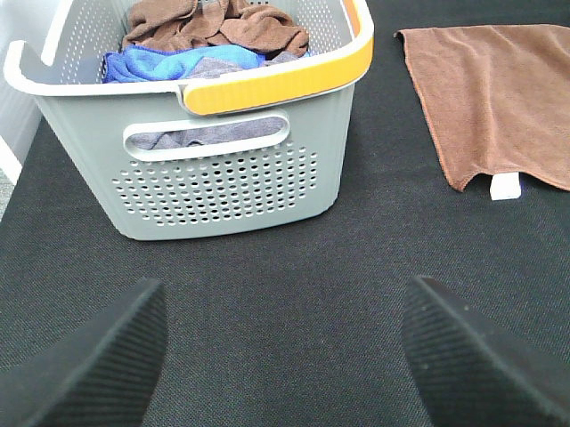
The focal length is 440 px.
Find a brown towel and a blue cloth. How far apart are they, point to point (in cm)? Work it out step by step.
Brown towel: pixel (169, 26), depth ≈ 57.3 cm
Blue cloth: pixel (137, 64), depth ≈ 48.9 cm
Offset in the image plane ≈ 7.5 cm
Depth offset = 57.3 − 48.9 = 8.4 cm
Total distance = √(offset in the image plane² + depth offset²) = √(7.5² + 8.4²) = 11.3 cm
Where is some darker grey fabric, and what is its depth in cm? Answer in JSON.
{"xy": [286, 313], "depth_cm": 37.9}
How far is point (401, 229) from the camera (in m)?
0.434
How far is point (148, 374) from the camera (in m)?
0.106
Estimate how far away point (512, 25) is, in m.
0.672
